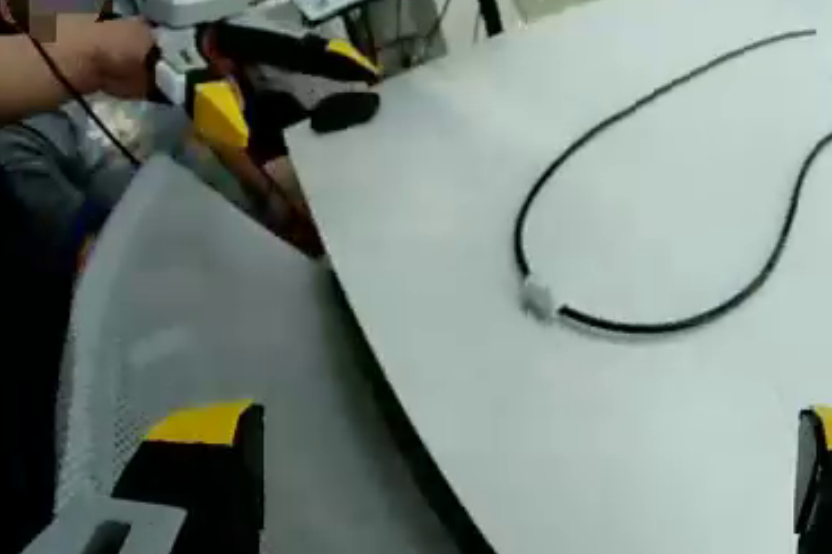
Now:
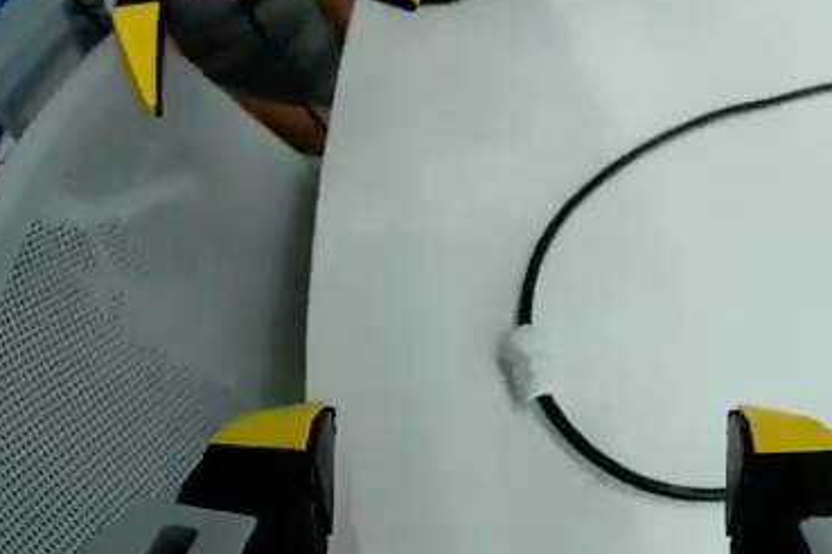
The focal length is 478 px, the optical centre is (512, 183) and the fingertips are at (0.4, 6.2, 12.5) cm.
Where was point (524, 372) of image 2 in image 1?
[544, 300]
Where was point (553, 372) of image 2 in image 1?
[560, 294]
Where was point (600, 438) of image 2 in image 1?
[611, 319]
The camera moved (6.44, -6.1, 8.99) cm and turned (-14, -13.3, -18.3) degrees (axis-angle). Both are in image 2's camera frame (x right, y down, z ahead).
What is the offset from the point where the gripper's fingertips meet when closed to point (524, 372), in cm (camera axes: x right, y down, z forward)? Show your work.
Same point in image 1: (544, 300)
Lens distortion: small
Corrected for the turn = (544, 300) rotated by (14, 13.3, 18.3) degrees = (634, 206)
Parallax in y = 206 - 372 = -166 px
Pixels from centre = 206 - 183 = 23 px
Depth = (focal length * move down - pixels from centre * move ahead) / parallax = (478 * (-6.1) - 23 * 8.99) / (-166) = (-2915.8 - 206.77) / (-166) = -3122.57 / (-166) = 18.8 cm
Right of the camera ~ 0.5 cm
Down from the camera ~ 7.9 cm
Offset = (right, down, depth) - fingertips = (0.5, 7.9, 18.8) - (0.4, 6.2, 12.5) = (0.1, 1.7, 6.3) cm
Between the fingers? no
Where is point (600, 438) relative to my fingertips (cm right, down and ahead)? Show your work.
Same point in image 1: (611, 319)
Lens distortion: too large to triangulate
Depth by eye ~ 18.1 cm
Right of the camera ~ 3.8 cm
Down from the camera ~ 10.9 cm
Offset = (right, down, depth) - fingertips = (3.8, 10.9, 18.1) - (0.4, 6.2, 12.5) = (3.4, 4.7, 5.6) cm
Between the fingers? no
